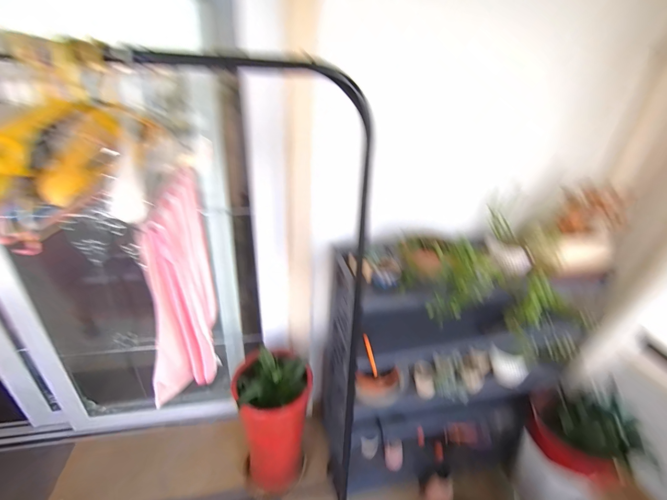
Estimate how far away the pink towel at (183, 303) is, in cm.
59.2
